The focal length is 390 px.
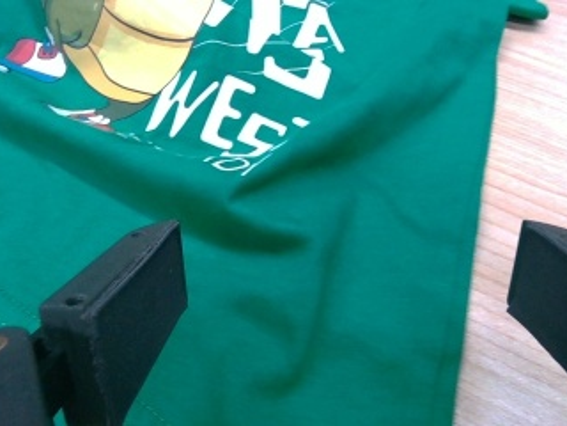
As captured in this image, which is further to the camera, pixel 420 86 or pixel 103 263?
pixel 420 86

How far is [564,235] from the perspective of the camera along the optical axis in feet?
0.25

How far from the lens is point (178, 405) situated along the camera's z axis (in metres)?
0.09

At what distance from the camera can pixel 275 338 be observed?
98 mm

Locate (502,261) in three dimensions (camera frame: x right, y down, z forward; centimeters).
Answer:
(7.3, 1.6, 12.3)

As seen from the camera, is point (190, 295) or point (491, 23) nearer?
point (190, 295)

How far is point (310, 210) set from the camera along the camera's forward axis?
12.5 cm

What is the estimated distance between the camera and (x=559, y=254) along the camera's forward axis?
7.3cm

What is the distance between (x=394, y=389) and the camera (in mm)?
105

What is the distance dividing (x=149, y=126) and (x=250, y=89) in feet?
0.15

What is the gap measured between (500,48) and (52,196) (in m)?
0.21

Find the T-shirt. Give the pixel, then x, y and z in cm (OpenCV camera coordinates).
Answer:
(328, 160), at (1.7, -2.0, 14.4)

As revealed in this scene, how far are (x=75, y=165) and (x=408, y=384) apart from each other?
5.44 inches

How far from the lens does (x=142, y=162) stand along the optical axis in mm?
143

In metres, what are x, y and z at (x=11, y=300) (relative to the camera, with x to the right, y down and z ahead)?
(-0.076, 0.025, 0.114)

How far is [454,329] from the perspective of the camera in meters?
0.11

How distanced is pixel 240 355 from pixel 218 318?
1.1 centimetres
